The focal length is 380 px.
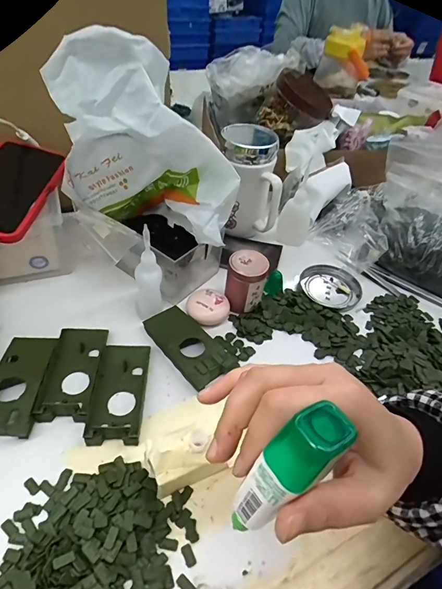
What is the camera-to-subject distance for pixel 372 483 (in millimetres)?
189

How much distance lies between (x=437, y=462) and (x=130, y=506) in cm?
21.8

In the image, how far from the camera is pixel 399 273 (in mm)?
512

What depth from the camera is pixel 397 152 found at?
0.523 meters

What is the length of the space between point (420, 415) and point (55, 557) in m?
0.267

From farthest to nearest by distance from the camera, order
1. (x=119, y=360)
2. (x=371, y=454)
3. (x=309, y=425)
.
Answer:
1. (x=119, y=360)
2. (x=371, y=454)
3. (x=309, y=425)

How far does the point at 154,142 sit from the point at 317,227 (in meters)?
0.292

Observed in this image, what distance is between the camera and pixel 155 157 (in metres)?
0.389

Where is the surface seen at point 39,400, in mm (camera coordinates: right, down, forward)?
(-162, 94, 339)

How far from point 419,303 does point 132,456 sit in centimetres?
39.4

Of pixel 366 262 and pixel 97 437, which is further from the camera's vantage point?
pixel 366 262

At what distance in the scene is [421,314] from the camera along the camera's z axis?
478 millimetres

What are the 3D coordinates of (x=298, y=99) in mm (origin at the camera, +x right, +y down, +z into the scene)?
(120, -299, 582)

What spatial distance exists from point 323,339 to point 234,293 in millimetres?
114

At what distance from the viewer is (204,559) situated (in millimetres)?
280

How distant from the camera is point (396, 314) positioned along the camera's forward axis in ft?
1.548

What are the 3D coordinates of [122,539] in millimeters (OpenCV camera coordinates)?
(-71, 176, 272)

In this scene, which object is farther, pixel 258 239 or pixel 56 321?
pixel 258 239

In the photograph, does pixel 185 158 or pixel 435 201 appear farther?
pixel 435 201

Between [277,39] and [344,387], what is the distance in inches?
55.66

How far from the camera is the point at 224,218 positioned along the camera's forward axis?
419 millimetres

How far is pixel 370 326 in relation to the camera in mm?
459

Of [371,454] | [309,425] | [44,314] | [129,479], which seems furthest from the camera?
[44,314]
